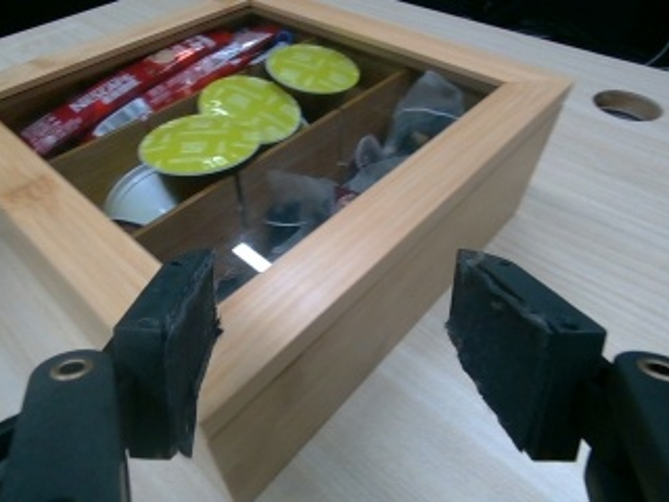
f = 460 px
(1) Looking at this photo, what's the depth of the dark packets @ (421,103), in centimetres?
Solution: 23.5
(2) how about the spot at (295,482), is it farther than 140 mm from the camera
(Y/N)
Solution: Y
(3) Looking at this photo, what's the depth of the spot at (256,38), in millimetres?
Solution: 293
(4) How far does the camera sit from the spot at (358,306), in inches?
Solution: 6.0
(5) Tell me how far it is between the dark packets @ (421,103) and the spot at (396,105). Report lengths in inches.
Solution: 1.2
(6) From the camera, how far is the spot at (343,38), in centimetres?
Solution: 27.5
